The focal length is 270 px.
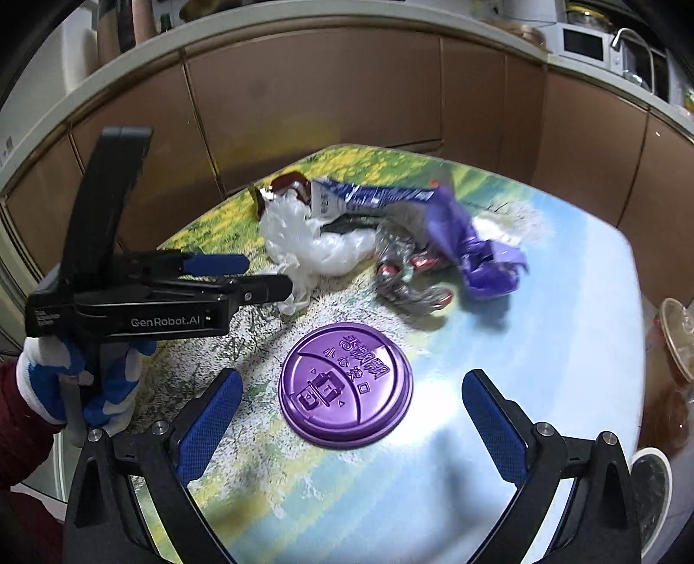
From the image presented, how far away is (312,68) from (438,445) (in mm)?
585

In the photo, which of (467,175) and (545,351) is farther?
(467,175)

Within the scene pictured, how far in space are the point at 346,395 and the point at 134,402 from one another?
0.189 m

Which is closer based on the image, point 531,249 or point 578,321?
point 578,321

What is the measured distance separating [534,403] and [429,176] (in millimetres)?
329

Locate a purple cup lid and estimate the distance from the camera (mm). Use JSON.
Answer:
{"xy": [345, 384], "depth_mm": 146}

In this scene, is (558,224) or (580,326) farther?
(558,224)

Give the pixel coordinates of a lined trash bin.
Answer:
(677, 334)

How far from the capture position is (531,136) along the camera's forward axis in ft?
2.418

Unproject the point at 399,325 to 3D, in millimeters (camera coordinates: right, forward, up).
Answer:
(34, 191, -22)

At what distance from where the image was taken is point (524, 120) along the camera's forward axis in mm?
668

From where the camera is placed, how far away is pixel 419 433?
0.449 feet

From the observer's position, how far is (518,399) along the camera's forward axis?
13.8 centimetres

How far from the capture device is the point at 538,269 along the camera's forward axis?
21.0 centimetres

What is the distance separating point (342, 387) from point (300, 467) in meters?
0.055

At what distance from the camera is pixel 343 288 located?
0.222 m

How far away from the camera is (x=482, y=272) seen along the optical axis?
0.174 m

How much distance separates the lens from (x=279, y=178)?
338 millimetres

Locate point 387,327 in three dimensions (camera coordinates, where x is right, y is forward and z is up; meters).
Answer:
(0.026, 0.190, -0.023)
